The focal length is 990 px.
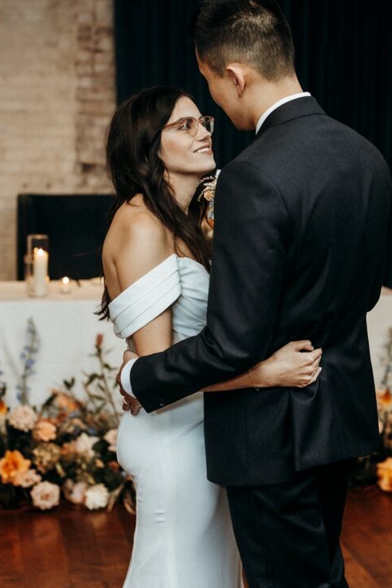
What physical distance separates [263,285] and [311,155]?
260 millimetres

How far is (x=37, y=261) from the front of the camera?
170 inches

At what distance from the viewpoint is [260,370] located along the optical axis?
6.10ft

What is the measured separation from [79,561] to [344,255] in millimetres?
2019

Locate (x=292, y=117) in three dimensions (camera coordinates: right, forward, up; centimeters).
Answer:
(18, 184, 33)

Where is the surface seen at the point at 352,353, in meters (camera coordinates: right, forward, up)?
(0.31, 1.97, -0.12)

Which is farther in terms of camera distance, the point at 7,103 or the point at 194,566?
the point at 7,103

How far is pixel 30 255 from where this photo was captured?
4487 mm

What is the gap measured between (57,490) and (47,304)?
781 mm

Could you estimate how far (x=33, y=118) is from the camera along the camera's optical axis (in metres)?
6.35

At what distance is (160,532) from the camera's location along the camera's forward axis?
2.16 m

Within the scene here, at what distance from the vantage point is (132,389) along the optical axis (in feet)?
6.43

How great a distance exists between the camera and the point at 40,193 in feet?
20.3

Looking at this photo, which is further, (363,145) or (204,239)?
(204,239)

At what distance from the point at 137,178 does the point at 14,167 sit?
4324 millimetres

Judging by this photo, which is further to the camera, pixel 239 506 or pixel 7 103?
pixel 7 103

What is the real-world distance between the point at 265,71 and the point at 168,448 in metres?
0.84

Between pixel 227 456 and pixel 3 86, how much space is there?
15.9 feet

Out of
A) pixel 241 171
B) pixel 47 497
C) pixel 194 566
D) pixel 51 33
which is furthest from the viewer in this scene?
pixel 51 33

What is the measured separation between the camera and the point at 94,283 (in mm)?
4721

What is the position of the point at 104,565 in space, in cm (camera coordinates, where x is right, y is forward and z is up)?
(-31, 342, -93)

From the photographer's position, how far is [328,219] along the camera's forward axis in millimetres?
1795

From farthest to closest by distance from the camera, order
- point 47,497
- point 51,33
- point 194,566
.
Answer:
point 51,33
point 47,497
point 194,566
